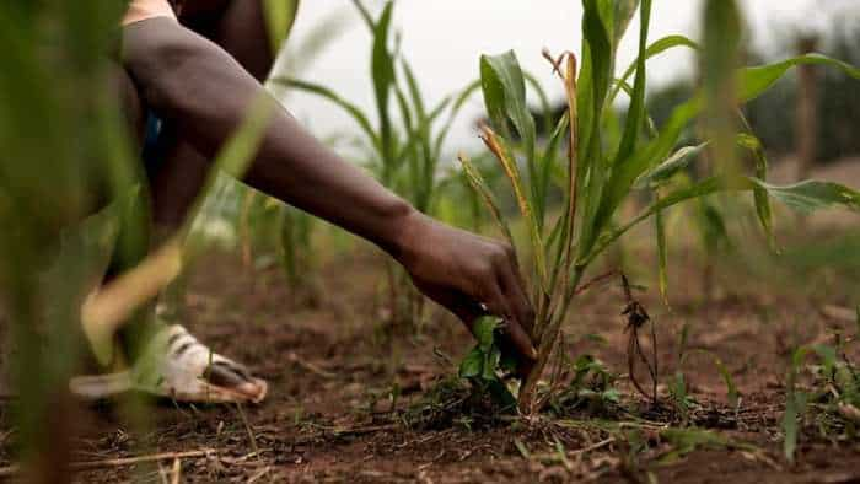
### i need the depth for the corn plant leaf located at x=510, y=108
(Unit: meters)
approximately 1.31 m

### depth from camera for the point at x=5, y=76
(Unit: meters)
approximately 0.80 m

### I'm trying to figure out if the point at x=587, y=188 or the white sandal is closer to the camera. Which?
the point at x=587, y=188

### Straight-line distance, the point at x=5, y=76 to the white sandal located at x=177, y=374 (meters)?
approximately 0.84 m

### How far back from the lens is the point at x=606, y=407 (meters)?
approximately 1.25 m

